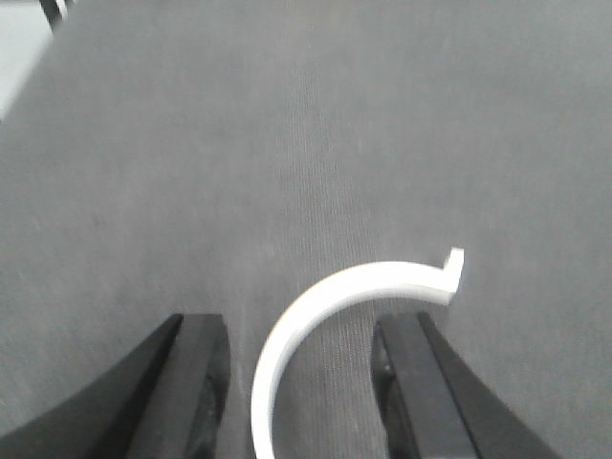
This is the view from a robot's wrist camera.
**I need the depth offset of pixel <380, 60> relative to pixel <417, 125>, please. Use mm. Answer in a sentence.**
The gap is 63 millimetres.

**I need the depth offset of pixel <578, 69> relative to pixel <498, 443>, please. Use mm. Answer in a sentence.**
The gap is 392 millimetres.

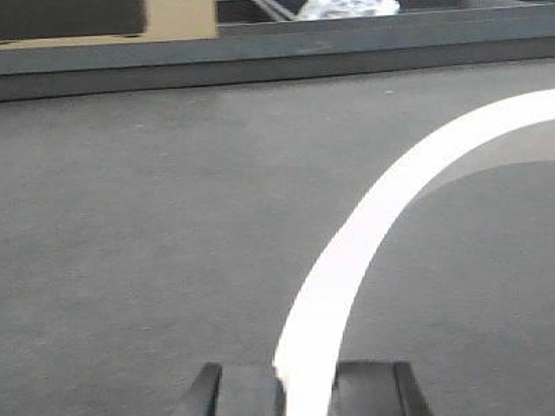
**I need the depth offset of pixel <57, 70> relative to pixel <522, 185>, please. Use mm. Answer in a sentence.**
The gap is 260 millimetres.

